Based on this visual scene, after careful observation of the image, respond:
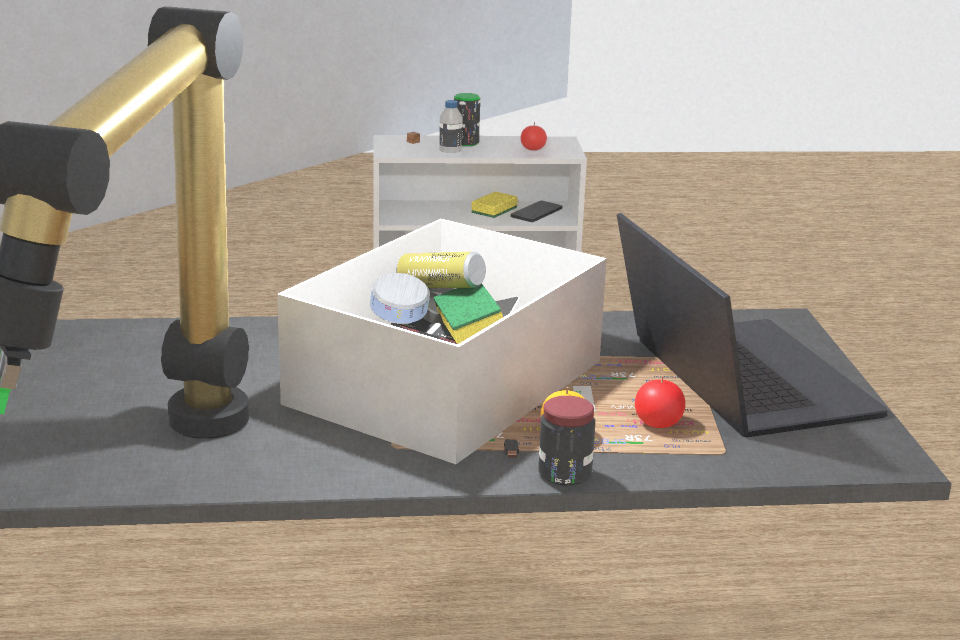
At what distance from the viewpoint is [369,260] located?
2.082 meters

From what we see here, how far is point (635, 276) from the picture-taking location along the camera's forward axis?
7.047 ft

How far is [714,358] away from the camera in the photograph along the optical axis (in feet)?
6.371

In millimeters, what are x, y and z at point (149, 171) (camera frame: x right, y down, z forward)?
(-1327, -596, 5600)

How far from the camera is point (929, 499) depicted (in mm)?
1845

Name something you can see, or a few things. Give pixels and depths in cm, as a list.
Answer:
- plug (511, 448): 186.8 cm
- jar (567, 440): 176.9 cm

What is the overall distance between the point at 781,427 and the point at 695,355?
0.161 metres

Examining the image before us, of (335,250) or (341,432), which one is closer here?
(341,432)

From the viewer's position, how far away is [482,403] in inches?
73.38

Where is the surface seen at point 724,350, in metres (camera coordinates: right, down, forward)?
(0.332, 0.041, 1.896)

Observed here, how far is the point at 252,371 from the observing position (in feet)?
6.858

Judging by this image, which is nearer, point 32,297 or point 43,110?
point 32,297

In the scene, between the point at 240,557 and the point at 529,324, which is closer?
the point at 529,324

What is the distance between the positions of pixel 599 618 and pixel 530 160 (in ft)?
3.610

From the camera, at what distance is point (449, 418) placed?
1822 millimetres

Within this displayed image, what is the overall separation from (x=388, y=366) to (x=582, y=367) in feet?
1.231

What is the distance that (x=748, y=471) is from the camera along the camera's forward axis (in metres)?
1.849

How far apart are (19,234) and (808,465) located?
1062 mm
